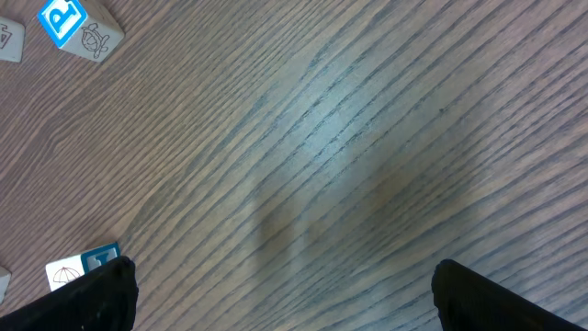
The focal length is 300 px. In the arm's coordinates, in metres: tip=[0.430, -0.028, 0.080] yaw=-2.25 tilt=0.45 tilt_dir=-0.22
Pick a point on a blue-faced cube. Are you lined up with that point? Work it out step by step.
Blue-faced cube: at (70, 268)
Going straight down, the gripper lands at: (322, 218)
Error right in the image: about -0.162 m
Error up in the image: about -0.037 m
Image right, in the arm's axes = (cos(yaw), sin(yaw)) = (cos(-2.25), sin(-2.25)) = (-0.628, -0.778)
Image up, in the arm's axes = (-sin(yaw), cos(yaw)) = (0.778, -0.628)
Move = error right * image right + error up * image up = -0.162 * (-0.628, -0.778) + (-0.037) * (0.778, -0.628) = (0.073, 0.149) m
Target = tip + move = (0.430, -0.028) + (0.073, 0.149) = (0.503, 0.121) m
Length of the move = sqrt(0.073^2 + 0.149^2) = 0.166 m
Lined up (within 0.02 m)? 0.166 >= 0.02, so no
